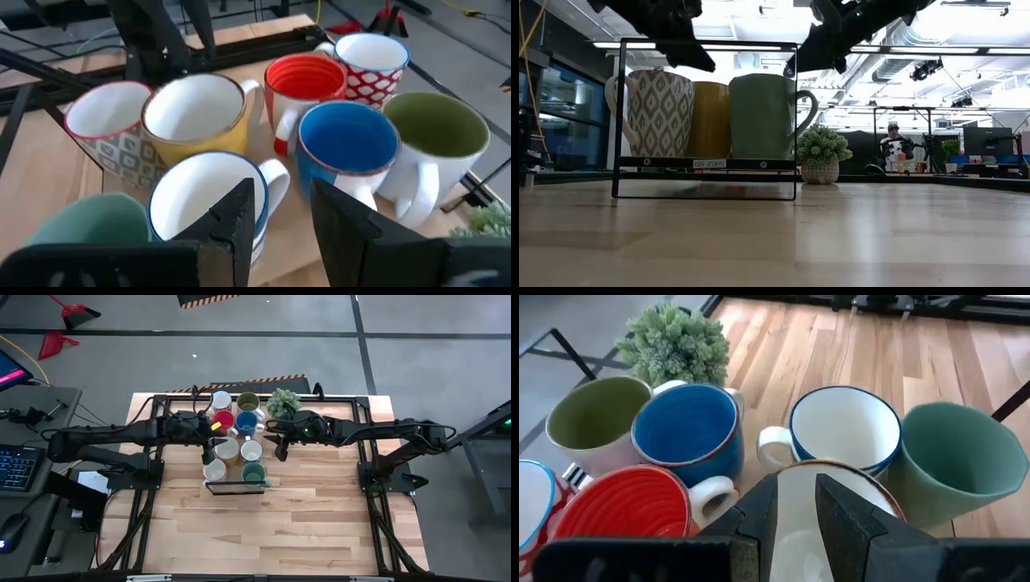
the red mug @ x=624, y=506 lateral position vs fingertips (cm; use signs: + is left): 13
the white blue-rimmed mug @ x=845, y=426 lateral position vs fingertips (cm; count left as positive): -5
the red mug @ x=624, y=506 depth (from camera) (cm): 20
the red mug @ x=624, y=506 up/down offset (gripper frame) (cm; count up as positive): -6
